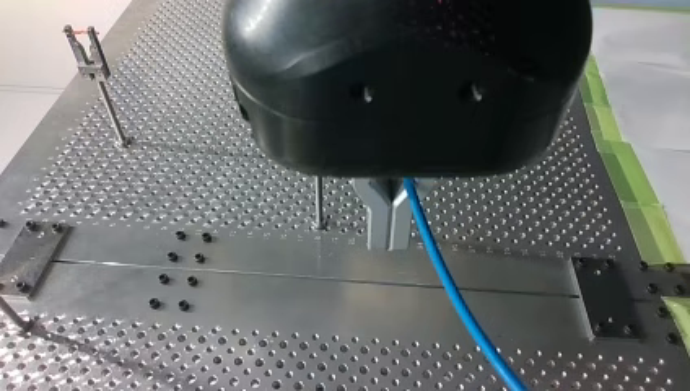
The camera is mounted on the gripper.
Prompt: What's the z-distance of the surface at (x=542, y=178) from the camera? Tell me briefly.
Response: Looks like 65.7cm.

Prompt: Which of the surface at (x=653, y=132) and the surface at (x=443, y=233) is the camera farther from? Answer in a sentence.
Response: It's the surface at (x=653, y=132).

Prompt: I'd like the distance from the camera to the surface at (x=251, y=214). Tell me briefly.
Response: Estimated at 60.0cm.

Prompt: What is the distance between the camera and the surface at (x=52, y=140)? Answer in a sentence.
Response: Its depth is about 67.9cm.

Prompt: How far would I have to move to get from the surface at (x=653, y=132) to the surface at (x=443, y=233) in a straight line? Answer in a sentence.
Response: My estimate is 38.9cm.

